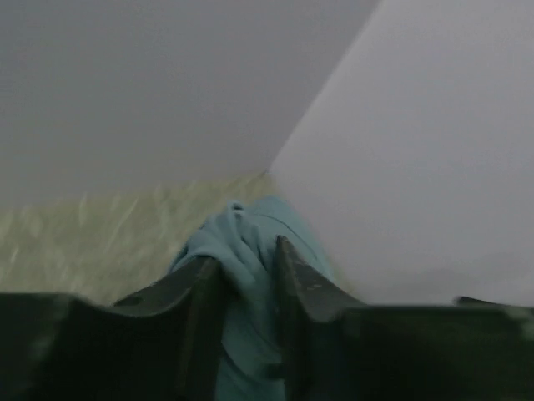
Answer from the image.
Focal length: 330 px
the cloth near (238, 237) distance (gripper tips):
2.0 cm
